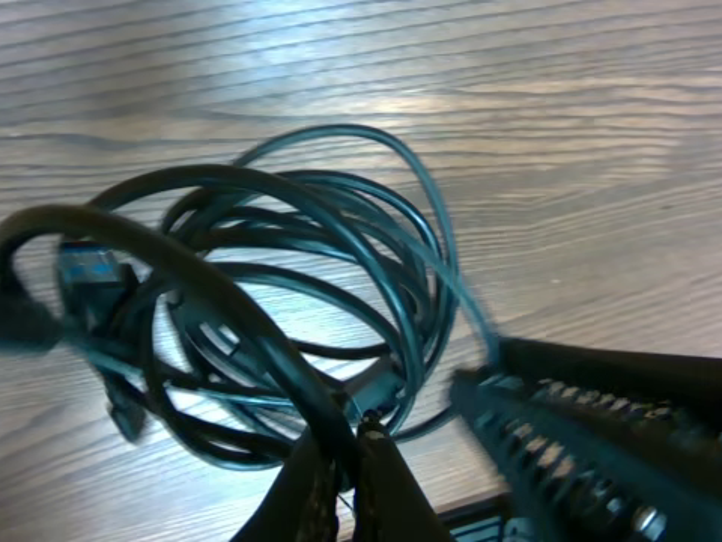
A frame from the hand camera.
The estimated depth of the spot at (330, 490) from the camera is 7.0 centimeters.
In camera coordinates, the spot at (719, 66) has a depth of 32.3 centimeters.
The camera's distance to the spot at (673, 289) comes out to 40.5 centimeters.
